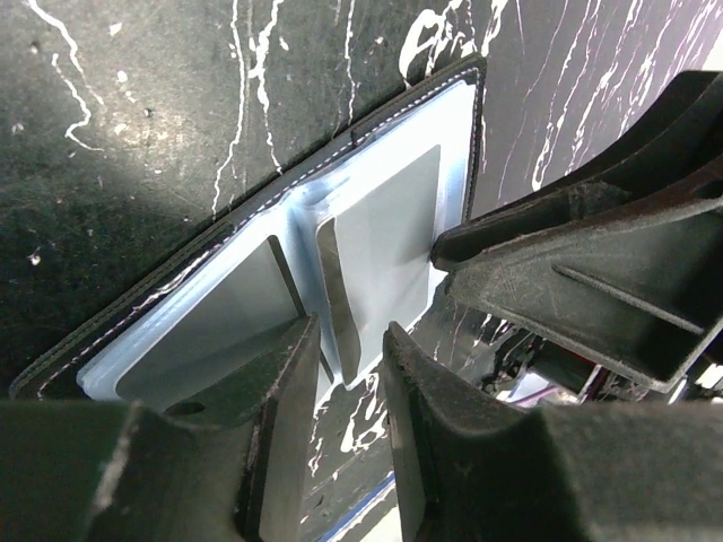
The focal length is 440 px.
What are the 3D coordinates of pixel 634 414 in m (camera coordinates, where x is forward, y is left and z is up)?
(0.034, -0.022, -0.011)

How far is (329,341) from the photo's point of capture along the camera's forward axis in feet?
0.509

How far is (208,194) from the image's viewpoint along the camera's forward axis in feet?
0.339

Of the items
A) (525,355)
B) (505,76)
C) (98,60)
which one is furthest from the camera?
(525,355)

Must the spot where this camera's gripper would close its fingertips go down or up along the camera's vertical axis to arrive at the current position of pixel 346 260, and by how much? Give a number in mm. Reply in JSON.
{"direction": "up", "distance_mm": 23}

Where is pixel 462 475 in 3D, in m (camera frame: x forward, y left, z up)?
(0.051, -0.013, -0.024)

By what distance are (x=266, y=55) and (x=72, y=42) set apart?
3.9 cm

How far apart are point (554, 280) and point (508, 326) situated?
0.765 feet

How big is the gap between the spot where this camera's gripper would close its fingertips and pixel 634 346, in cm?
10.1

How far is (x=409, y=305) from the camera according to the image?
0.597ft

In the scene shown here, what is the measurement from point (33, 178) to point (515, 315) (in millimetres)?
138

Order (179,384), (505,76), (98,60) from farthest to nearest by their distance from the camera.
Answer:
(505,76) > (179,384) > (98,60)

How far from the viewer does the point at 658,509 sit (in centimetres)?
3.0

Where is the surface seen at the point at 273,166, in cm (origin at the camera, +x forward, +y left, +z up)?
(11.4, 2.0, 2.8)

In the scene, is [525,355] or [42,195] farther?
[525,355]

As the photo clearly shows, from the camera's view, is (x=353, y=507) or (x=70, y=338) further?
(x=353, y=507)

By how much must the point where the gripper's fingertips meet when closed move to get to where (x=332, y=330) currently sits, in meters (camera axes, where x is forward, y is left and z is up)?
(0.000, 0.005, 0.000)

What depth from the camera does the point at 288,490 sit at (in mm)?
89

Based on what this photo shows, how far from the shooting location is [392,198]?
13.5 cm

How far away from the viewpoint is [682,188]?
13.4 centimetres

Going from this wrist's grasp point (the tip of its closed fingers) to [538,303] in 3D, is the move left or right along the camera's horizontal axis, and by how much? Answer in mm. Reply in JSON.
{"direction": "right", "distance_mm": 65}

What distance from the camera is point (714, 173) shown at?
13.0 cm

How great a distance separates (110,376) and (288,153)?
68mm

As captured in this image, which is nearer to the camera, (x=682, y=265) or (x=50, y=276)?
(x=50, y=276)

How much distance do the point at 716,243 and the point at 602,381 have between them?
11.95 inches

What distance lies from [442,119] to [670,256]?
0.283 feet

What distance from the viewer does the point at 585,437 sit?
0.107 feet
